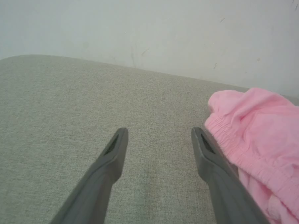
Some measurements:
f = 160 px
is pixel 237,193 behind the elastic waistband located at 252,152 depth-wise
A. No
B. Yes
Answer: A
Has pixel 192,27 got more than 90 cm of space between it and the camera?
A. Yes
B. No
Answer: B
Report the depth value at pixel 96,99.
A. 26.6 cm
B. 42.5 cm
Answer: A
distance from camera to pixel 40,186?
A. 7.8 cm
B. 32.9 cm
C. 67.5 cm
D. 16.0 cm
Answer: D
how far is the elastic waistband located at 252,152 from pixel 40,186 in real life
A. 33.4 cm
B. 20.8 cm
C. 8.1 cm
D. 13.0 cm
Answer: B
